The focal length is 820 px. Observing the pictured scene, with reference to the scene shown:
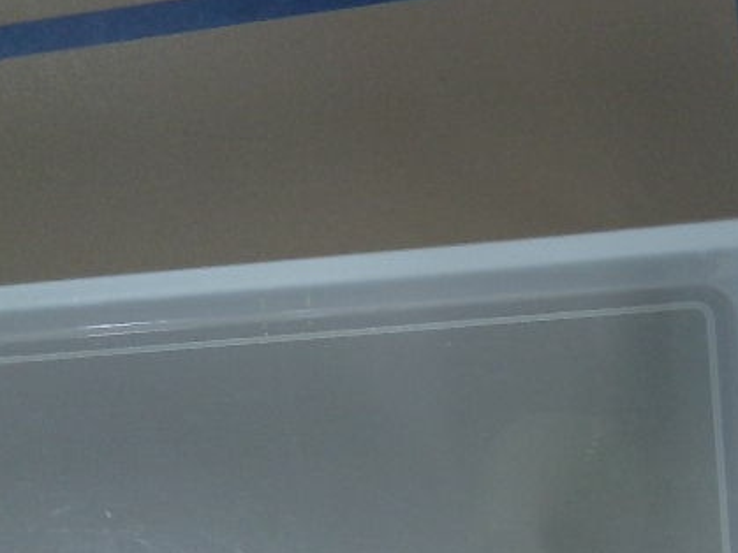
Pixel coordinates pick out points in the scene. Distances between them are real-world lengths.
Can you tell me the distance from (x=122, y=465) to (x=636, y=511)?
0.500 ft

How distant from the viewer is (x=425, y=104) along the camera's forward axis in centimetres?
24.0

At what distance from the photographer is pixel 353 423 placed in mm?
238

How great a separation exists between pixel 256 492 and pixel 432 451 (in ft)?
0.177

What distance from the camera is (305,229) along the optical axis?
243 millimetres

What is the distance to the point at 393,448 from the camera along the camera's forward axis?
23.7 centimetres

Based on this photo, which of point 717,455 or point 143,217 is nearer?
point 717,455

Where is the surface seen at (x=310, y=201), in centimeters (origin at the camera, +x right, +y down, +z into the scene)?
(-1.7, -2.2, 24.3)

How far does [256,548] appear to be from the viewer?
9.49 inches

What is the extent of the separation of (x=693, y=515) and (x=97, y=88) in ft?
0.701

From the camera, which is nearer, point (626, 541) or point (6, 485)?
point (626, 541)

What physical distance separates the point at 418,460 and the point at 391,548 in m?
0.027

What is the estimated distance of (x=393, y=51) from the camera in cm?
24.1

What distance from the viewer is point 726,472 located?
0.223 meters

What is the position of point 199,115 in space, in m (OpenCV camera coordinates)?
(-0.049, -0.047, 0.248)

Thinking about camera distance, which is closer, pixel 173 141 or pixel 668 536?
pixel 668 536

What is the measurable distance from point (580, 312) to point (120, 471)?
5.68 inches

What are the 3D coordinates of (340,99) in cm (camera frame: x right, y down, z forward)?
(-0.8, -5.1, 24.3)

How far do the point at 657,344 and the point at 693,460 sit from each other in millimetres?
35

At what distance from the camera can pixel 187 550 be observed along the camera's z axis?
24.4cm

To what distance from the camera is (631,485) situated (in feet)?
0.747
